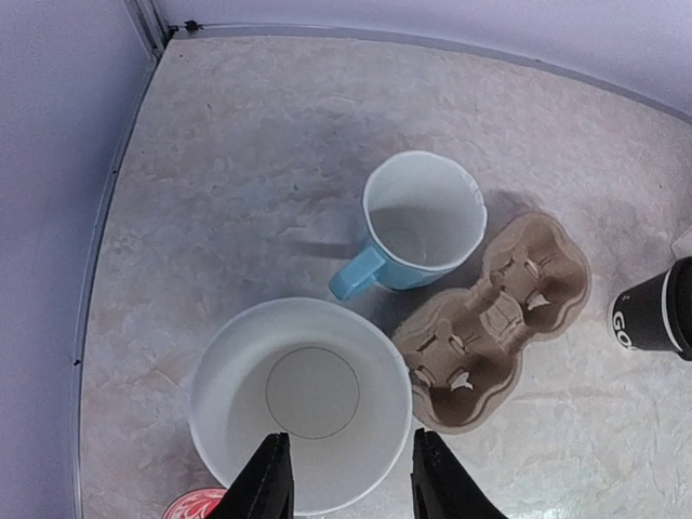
The point at <247, 295> lies at roughly 330 mm from the camera.
Of the two, the point at <582, 278> and the point at <568, 128>, the one nearest the camera is the point at <582, 278>.
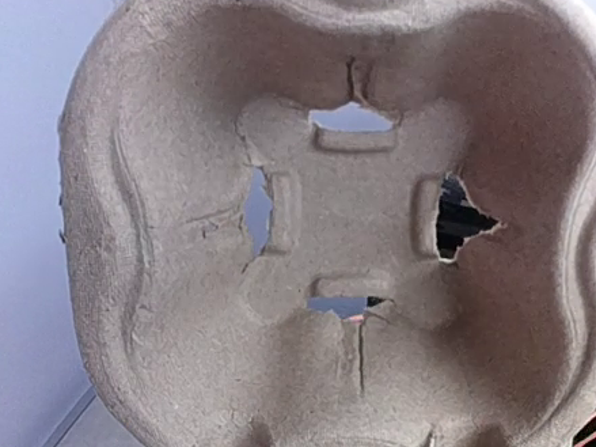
The point at <555, 360> lies at roughly 76 mm from the camera.
Of the two, the point at <40, 61> and the point at <164, 213>, the one nearest the camera is the point at <164, 213>.
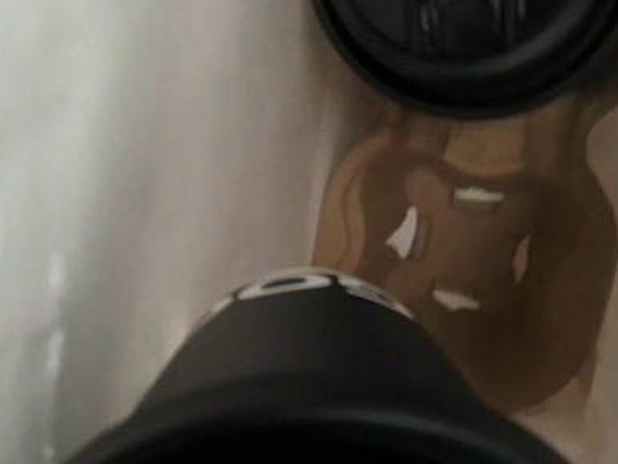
The point at <144, 450> lies at roughly 80 mm from the camera.
